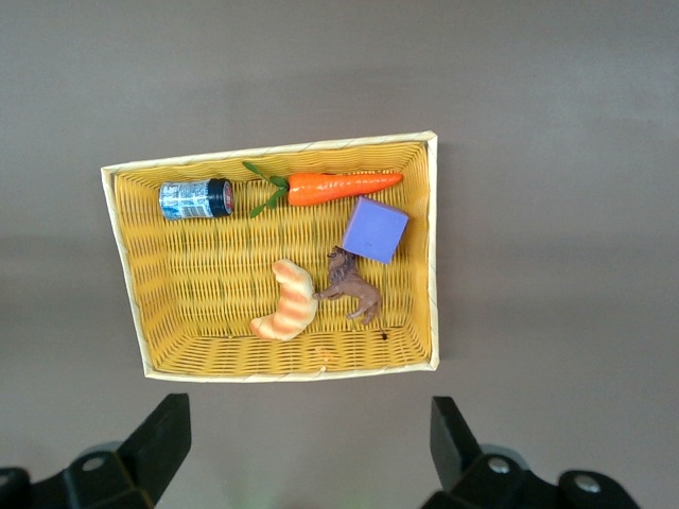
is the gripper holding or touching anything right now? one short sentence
No, the gripper is open and isn't touching anything.
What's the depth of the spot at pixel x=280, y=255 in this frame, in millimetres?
554 mm
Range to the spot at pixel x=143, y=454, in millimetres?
114 mm
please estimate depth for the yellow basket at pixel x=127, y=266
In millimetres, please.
506 mm
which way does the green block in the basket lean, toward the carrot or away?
the block is purple, not green
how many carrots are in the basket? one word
One
